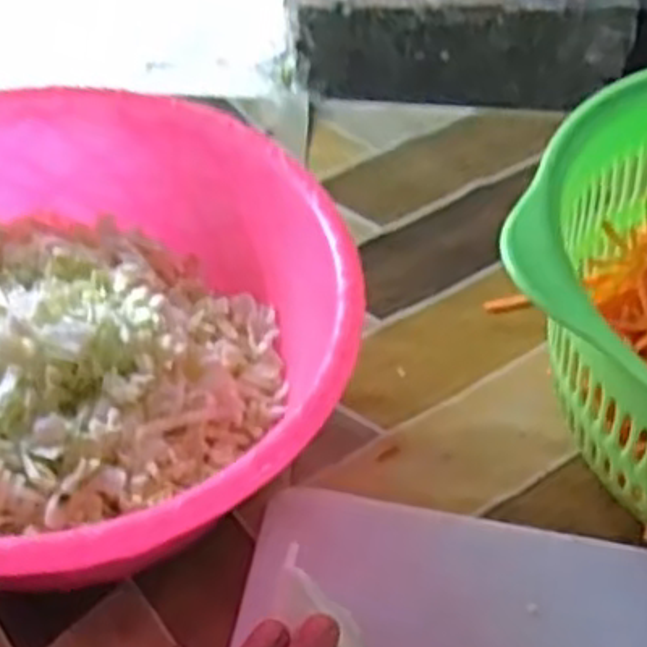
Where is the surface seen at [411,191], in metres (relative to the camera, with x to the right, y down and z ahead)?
(0.047, -0.070, 0.559)

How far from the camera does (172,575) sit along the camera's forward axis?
1.301ft

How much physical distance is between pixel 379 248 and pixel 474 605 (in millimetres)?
213

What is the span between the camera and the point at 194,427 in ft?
1.270

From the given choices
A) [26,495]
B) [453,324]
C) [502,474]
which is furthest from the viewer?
[453,324]

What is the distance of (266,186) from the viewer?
0.440m

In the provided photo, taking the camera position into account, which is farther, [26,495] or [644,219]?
[644,219]

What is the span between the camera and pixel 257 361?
439 mm

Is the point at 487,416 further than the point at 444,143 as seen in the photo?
No

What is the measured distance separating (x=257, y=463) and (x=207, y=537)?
0.091 metres

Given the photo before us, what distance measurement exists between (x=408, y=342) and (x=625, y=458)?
0.470 ft

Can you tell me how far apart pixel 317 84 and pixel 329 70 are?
35 millimetres

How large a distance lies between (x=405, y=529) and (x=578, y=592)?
7.1 centimetres

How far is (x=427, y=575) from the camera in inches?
15.61

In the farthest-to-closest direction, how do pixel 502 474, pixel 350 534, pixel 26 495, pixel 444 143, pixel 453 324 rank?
pixel 444 143 > pixel 453 324 > pixel 502 474 > pixel 350 534 > pixel 26 495

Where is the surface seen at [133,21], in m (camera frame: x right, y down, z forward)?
(-0.421, -0.659, 2.296)

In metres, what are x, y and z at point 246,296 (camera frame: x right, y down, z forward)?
(-0.035, -0.012, 0.463)

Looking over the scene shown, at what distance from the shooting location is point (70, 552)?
305mm

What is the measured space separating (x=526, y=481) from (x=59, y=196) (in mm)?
251

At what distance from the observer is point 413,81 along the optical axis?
2.082 meters

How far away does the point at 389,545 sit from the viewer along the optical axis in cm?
40.2

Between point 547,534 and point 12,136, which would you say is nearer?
point 547,534

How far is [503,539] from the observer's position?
1.350 ft
